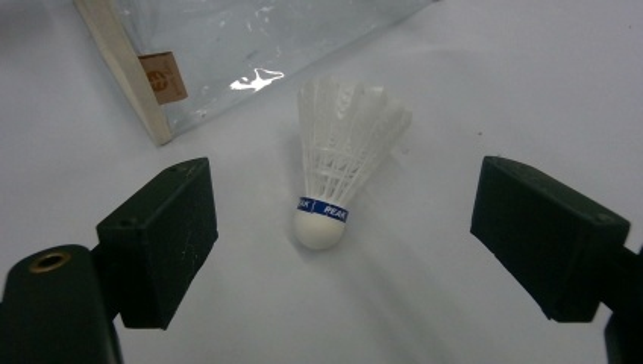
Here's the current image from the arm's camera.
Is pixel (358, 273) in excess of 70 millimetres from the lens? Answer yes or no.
Yes
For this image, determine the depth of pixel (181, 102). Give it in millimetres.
229
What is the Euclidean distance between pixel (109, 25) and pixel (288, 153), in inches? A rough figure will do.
4
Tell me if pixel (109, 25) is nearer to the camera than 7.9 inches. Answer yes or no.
Yes
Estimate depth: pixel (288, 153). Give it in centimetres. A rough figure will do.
20
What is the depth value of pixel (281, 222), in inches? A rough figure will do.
7
